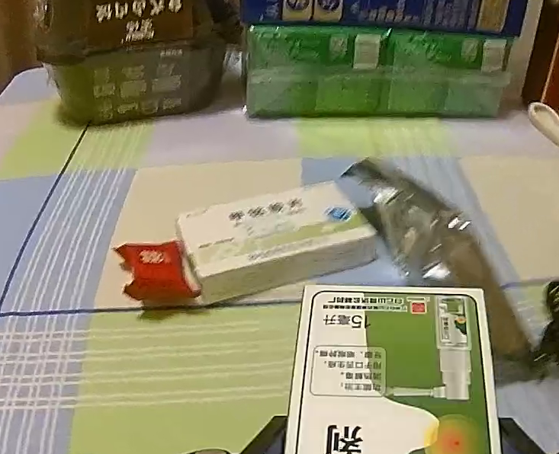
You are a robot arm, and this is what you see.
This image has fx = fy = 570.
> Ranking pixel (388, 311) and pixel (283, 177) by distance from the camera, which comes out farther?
pixel (283, 177)
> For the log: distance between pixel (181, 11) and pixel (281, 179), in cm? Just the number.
19.0
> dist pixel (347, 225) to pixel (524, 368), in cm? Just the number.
15.2
